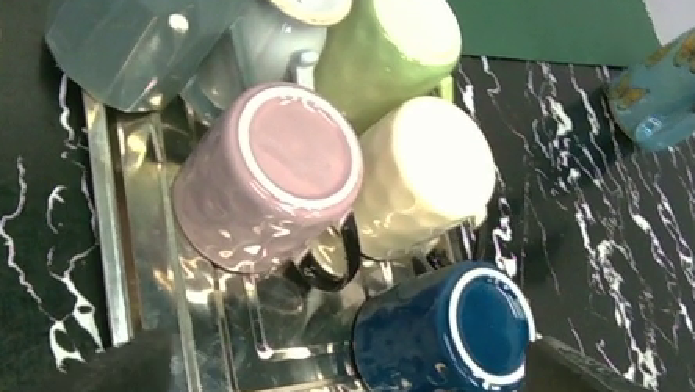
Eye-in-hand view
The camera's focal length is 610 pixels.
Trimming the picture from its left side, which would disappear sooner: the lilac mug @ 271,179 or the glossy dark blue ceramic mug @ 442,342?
The lilac mug.

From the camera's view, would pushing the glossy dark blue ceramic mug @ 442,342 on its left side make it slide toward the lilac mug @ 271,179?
No.

